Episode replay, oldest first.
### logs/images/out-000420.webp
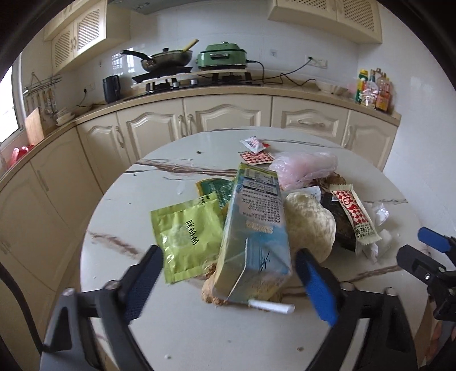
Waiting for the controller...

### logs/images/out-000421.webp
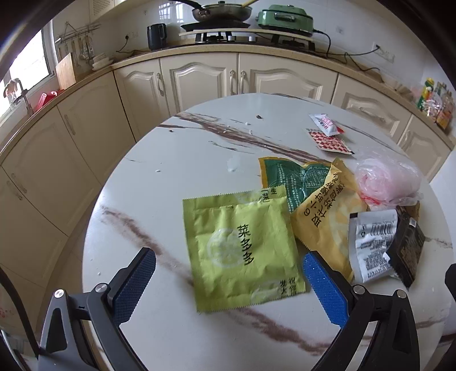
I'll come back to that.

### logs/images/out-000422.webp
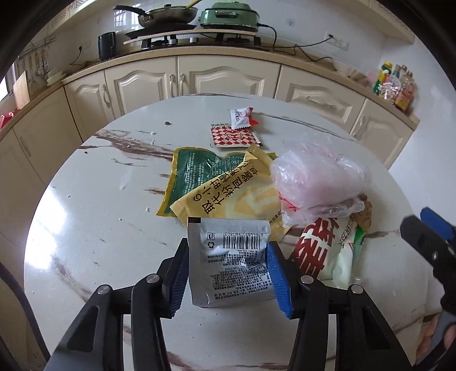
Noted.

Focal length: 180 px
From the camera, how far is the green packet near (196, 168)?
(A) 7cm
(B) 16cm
(B) 16cm
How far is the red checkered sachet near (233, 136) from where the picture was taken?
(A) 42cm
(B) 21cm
(B) 21cm
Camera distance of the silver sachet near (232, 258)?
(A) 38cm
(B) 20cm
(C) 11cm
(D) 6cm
(C) 11cm
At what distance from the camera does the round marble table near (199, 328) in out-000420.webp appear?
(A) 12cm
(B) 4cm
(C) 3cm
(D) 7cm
(A) 12cm
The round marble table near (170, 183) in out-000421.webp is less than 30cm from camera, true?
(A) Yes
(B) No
(A) Yes
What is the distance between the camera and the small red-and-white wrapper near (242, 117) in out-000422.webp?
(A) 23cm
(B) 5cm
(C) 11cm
(A) 23cm
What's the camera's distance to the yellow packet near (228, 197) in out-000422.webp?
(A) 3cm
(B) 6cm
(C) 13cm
(C) 13cm
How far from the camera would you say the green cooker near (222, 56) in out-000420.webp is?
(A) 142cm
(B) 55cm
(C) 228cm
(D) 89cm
(B) 55cm
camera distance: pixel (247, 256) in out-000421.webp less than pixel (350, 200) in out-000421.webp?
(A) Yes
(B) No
(A) Yes
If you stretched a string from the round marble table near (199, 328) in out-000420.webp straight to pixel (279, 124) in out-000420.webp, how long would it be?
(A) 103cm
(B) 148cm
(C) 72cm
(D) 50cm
(C) 72cm
